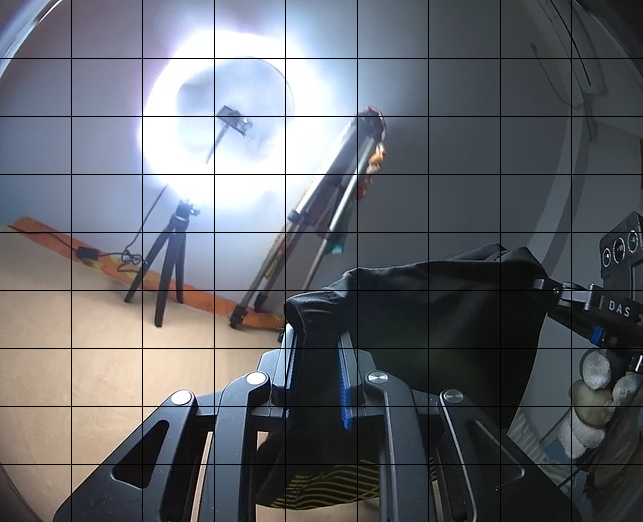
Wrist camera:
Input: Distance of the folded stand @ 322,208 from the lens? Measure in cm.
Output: 44.8 centimeters
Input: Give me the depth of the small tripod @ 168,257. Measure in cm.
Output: 33.5 centimeters
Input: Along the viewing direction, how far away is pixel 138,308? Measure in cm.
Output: 34.4 centimeters
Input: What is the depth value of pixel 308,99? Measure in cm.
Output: 39.3 centimeters
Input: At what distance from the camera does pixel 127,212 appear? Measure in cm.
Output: 38.2 centimeters
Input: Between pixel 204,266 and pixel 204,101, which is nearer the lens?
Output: pixel 204,101
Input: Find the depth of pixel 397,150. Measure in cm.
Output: 51.3 centimeters
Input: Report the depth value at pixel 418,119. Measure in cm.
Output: 48.3 centimeters
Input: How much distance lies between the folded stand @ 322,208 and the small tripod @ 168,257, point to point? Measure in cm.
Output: 28.1 centimeters
